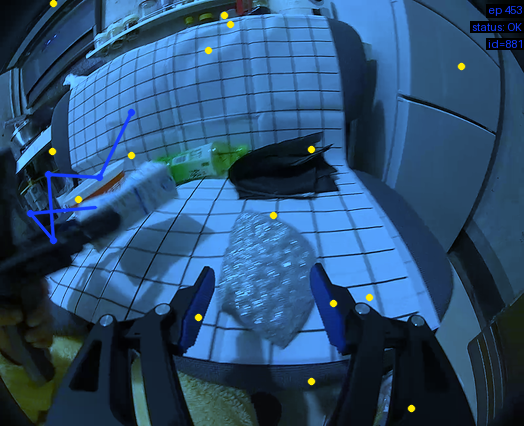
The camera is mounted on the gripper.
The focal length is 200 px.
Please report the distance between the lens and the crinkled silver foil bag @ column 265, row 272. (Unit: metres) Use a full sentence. The estimated depth of the crinkled silver foil bag @ column 265, row 272 from the camera is 0.153 m.
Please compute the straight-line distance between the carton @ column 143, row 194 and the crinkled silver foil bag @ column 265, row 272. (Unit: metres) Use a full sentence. The carton @ column 143, row 194 and the crinkled silver foil bag @ column 265, row 272 sit about 0.126 m from each other.
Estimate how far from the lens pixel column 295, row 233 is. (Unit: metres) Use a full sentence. The range from the camera to pixel column 295, row 233 is 0.181 m.
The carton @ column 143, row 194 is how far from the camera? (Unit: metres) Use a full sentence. The distance between the lens and the carton @ column 143, row 194 is 0.158 m.
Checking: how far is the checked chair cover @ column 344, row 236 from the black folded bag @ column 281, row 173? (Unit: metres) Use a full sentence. Measured point to point, the checked chair cover @ column 344, row 236 and the black folded bag @ column 281, row 173 are 0.157 m apart.
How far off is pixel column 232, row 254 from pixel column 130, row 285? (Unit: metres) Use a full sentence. The 3D distance between pixel column 130, row 285 and pixel column 232, row 254 comes to 0.124 m.
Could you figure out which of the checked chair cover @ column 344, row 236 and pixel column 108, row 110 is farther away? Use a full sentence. Of the pair the checked chair cover @ column 344, row 236 and pixel column 108, row 110, the one farther out is pixel column 108, row 110.
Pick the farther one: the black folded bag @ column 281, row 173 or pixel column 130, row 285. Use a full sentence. Seen from the camera, of the black folded bag @ column 281, row 173 and pixel column 130, row 285 the further one is the black folded bag @ column 281, row 173.
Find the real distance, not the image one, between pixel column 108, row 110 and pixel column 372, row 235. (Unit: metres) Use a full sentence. distance from pixel column 108, row 110 to pixel column 372, row 235 is roughly 0.555 m
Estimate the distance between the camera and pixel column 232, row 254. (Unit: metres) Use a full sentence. As far as I can tell, pixel column 232, row 254 is 0.170 m from the camera.
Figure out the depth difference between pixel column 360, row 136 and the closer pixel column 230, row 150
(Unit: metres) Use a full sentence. Along the depth axis, pixel column 360, row 136 lies beyond pixel column 230, row 150 by 0.153 m.
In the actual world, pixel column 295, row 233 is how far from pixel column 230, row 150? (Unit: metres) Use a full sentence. The distance separating pixel column 295, row 233 and pixel column 230, row 150 is roughly 0.242 m.
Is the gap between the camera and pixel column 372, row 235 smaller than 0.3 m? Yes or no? yes
